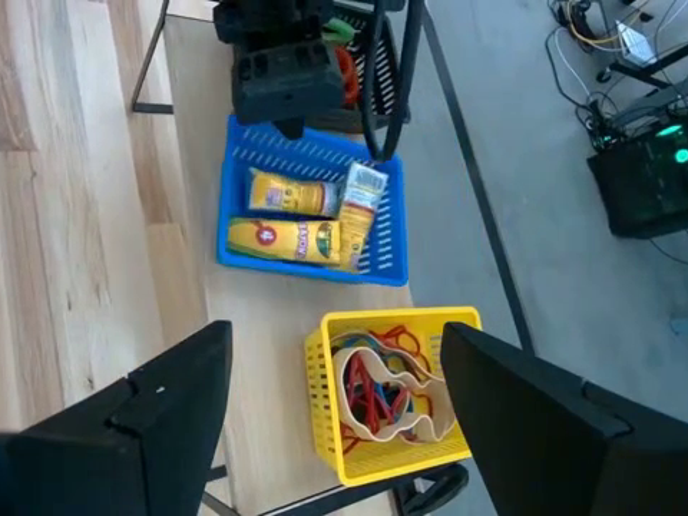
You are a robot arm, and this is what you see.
[request] Tell me how the hand must move, in its own frame, to be at the yellow slotted plastic basket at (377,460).
[reply] 4.9 cm to the right / 19.4 cm down / 16.3 cm forward
[request] you're the gripper. is the blue plastic tray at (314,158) less than 20 cm from your fingertips?
[reply] no
